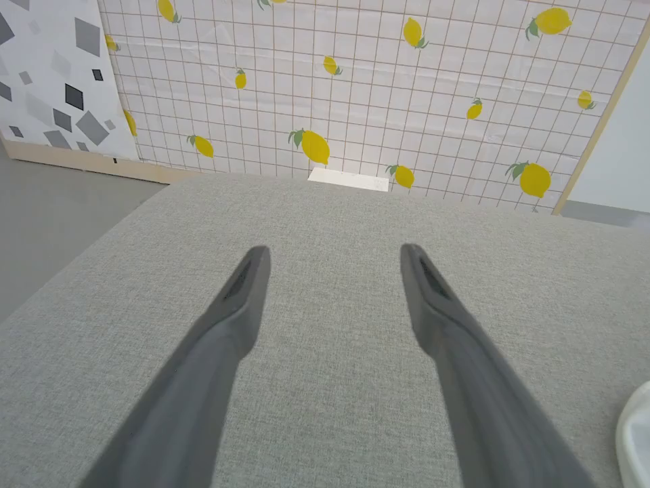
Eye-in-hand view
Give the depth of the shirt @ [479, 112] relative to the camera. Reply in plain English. I'd need a view that shows the shirt, and this one doesn't.
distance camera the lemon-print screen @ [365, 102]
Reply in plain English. 0.818 m or so.
